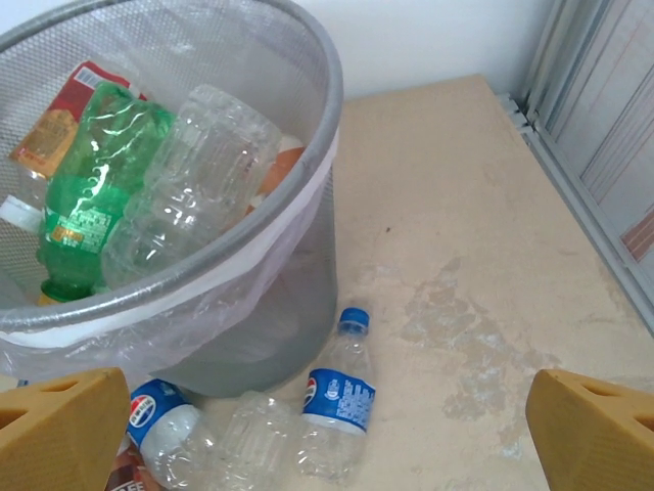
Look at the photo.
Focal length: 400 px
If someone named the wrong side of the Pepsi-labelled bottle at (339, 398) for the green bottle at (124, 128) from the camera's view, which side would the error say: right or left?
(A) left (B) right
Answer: (B)
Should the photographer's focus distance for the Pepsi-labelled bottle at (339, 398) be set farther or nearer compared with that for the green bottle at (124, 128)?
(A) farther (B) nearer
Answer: (A)
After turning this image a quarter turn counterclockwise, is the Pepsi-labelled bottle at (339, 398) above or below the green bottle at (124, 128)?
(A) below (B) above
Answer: (B)
